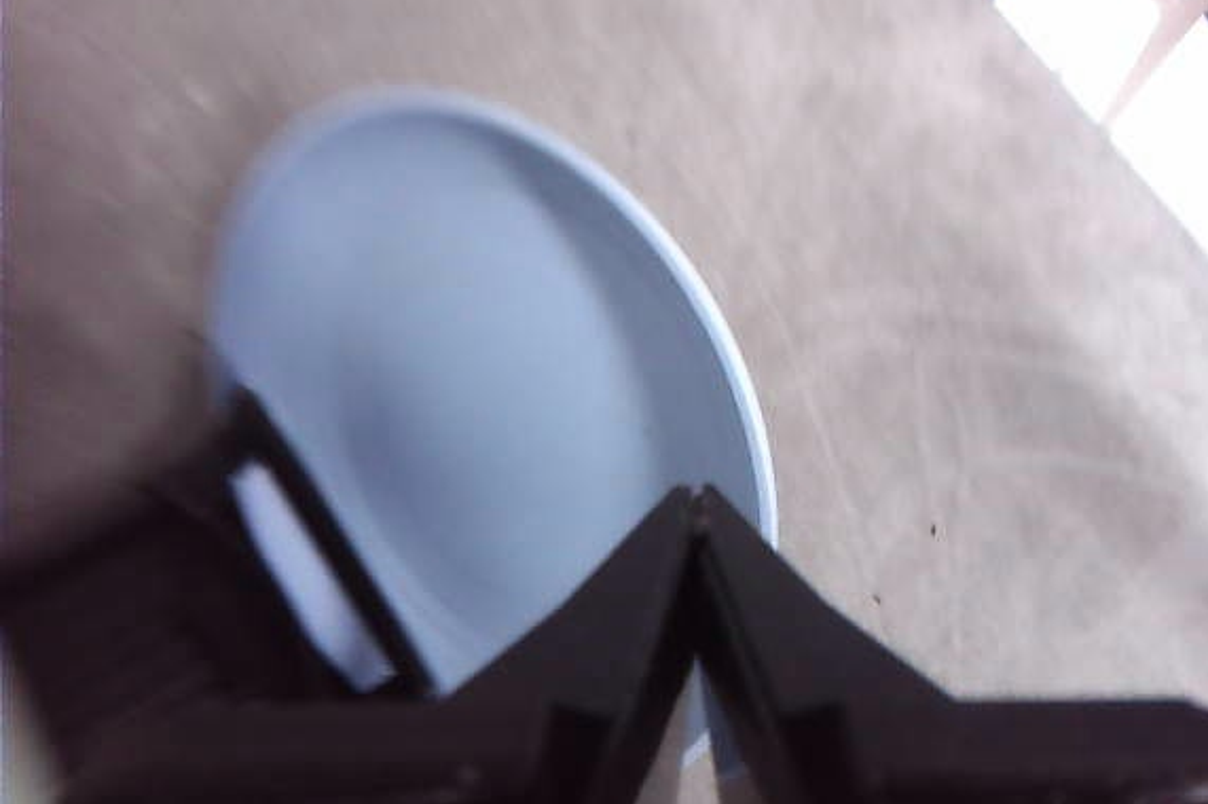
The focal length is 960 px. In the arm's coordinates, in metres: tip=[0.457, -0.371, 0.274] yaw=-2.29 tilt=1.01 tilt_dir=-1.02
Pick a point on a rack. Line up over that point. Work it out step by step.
Rack: pixel (127, 599)
Going straight down, the gripper lands at: (369, 802)
Gap right in the picture ≈ -0.086 m
Gap up in the picture ≈ 0.053 m
Picture right, in the arm's axes = (cos(yaw), sin(yaw)) = (cos(-2.29), sin(-2.29)) = (-0.659, -0.752)
Picture up, in the arm's axes = (-sin(yaw), cos(yaw)) = (0.752, -0.659)
Move = gap right × picture right + gap up × picture up = -0.086 × (-0.659, -0.752) + 0.053 × (0.752, -0.659) = (0.097, 0.030) m
Goal = tip + move = (0.457, -0.371) + (0.097, 0.030) = (0.554, -0.341) m
Length of the move = √(0.097² + 0.030²) = 0.102 m
Lined up before moving (within 0.02 m)? 0.102 ≥ 0.02, so no
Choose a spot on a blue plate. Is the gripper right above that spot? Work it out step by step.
Blue plate: pixel (468, 345)
Going straight down, the gripper lands at: (369, 802)
Gap right in the picture ≈ -0.009 m (measured parallel to the ground, though from here the point appears right of the landing spot)
Gap up in the picture ≈ 0.110 m
Picture right, in the arm's axes = (cos(yaw), sin(yaw)) = (cos(-2.29), sin(-2.29)) = (-0.659, -0.752)
Picture up, in the arm's axes = (-sin(yaw), cos(yaw)) = (0.752, -0.659)
Move = gap right × picture right + gap up × picture up = -0.009 × (-0.659, -0.752) + 0.110 × (0.752, -0.659) = (0.089, -0.066) m
Goal = tip + move = (0.457, -0.371) + (0.089, -0.066) = (0.546, -0.437) m
Length of the move = √(0.089² + (-0.066)²) = 0.111 m
Lined up (within 0.02 m)? 0.111 ≥ 0.02, so no
